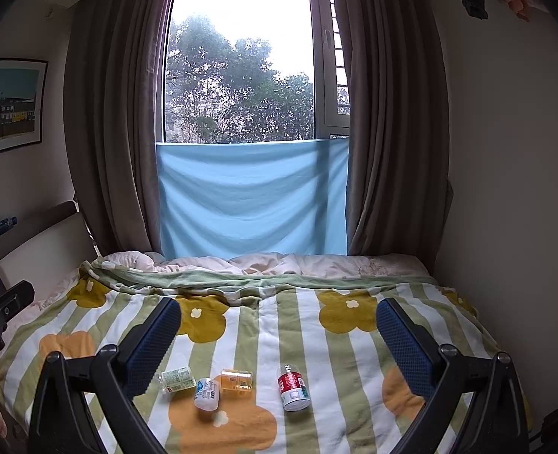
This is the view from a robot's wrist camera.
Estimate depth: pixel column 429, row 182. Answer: Looks like 97.8 cm.
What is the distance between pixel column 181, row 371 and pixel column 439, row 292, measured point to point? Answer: It comes to 98.4 cm.
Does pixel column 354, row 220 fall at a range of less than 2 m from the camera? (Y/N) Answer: Y
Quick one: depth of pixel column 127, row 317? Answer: Around 67.3 cm.
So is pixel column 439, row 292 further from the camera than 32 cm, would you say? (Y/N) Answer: Y
